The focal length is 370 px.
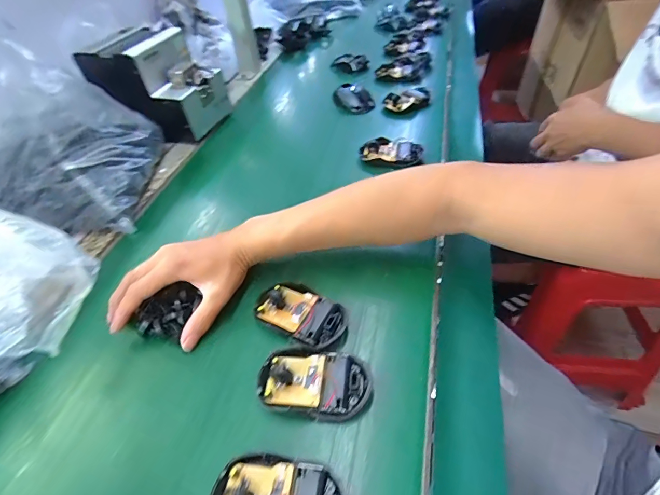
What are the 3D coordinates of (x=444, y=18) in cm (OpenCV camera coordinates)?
(30.9, -61.5, 100.3)

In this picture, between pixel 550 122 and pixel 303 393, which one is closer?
pixel 303 393

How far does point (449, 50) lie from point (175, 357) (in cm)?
88.0

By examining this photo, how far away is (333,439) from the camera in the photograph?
297 millimetres

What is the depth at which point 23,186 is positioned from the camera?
490 millimetres

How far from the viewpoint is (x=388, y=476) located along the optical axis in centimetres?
28.6

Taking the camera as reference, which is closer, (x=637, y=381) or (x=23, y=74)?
(x=23, y=74)

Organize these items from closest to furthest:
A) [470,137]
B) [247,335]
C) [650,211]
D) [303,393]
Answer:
[650,211] < [303,393] < [247,335] < [470,137]

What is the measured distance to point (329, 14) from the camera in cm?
110.7

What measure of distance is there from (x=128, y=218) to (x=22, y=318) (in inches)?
8.09

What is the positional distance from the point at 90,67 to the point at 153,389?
0.55 m

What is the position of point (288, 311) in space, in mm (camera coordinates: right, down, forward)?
(-41, 63, 371)

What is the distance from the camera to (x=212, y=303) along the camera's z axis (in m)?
0.37

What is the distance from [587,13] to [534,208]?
1.07 metres

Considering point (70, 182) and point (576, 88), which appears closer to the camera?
point (70, 182)

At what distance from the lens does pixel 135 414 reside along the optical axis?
0.35 m

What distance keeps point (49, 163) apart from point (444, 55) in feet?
2.60

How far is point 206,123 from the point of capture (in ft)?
2.15

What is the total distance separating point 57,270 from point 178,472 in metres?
0.21

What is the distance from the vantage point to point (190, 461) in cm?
30.7

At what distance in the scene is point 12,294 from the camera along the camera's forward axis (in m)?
0.32

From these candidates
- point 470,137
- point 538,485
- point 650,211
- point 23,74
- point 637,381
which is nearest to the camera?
point 650,211

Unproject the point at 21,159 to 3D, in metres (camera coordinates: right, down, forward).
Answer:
(-0.406, -0.117, 0.491)
